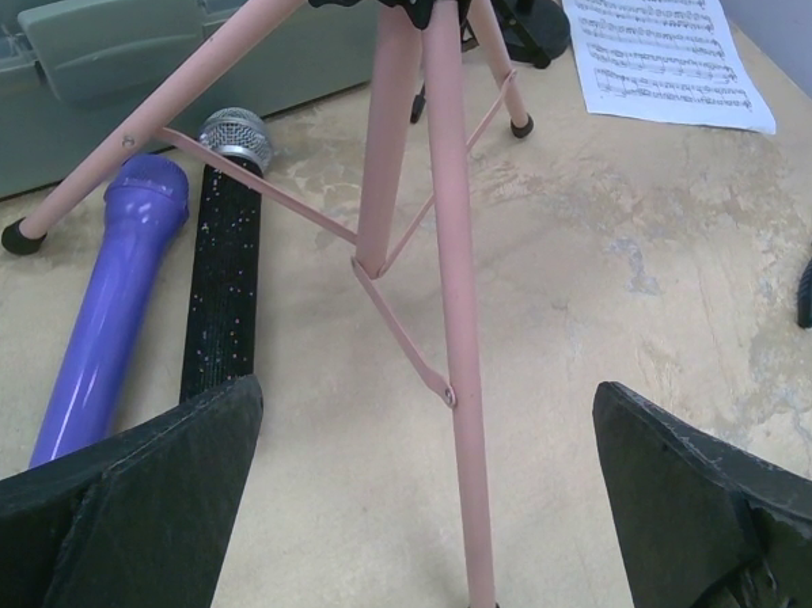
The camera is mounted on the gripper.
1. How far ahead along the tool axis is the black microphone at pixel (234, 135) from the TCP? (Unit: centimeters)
26.6 cm
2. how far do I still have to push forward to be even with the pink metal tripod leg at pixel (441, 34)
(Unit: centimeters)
11.6 cm
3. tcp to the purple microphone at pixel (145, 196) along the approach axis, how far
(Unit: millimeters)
207 mm
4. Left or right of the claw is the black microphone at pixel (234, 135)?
left
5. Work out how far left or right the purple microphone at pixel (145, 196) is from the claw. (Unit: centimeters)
18.6 cm left
